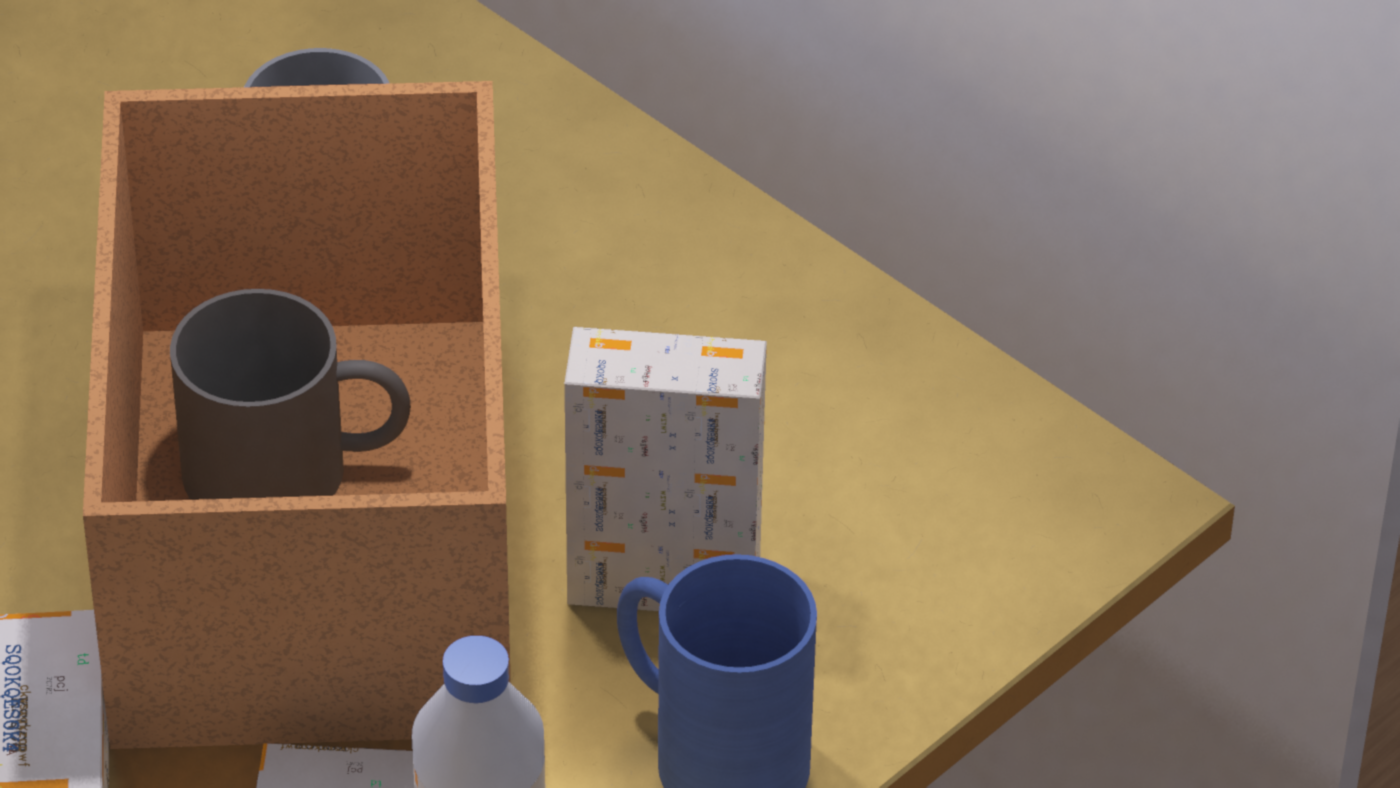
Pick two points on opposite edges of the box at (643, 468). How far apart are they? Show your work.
True span ~ 9.9 cm
Edges: (565, 466), (762, 472)
Span in the image = sqrt((762 - 565)**2 + (472 - 466)**2) = 197 px
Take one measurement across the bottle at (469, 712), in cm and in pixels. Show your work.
True span ~ 5.5 cm
Edges: (419, 712), (538, 712)
Span in the image = 538 - 419 = 119 px
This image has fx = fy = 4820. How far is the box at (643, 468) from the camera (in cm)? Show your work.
Depth = focal length * true span / span in the image = 4820 * 9.9 / 197 = 242.2 cm
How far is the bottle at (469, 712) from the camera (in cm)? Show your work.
Depth = focal length * true span / span in the image = 4820 * 5.5 / 119 = 222.8 cm
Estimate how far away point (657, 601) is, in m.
2.347
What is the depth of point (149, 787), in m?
2.382
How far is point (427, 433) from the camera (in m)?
2.550
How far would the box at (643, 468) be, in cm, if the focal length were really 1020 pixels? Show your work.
Depth = focal length * true span / span in the image = 1020 * 9.9 / 197 = 51.3 cm
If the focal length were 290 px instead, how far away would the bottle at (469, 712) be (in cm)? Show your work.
Depth = focal length * true span / span in the image = 290 * 5.5 / 119 = 13.4 cm
